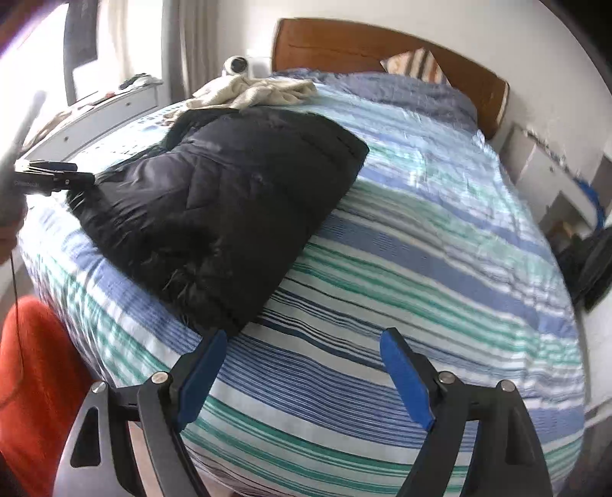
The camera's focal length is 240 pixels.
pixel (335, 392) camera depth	6.6 in
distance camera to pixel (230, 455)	4.9 in
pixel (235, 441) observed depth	5.2 in
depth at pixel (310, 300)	8.7 in
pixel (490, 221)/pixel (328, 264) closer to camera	pixel (328, 264)
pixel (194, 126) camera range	9.8 in
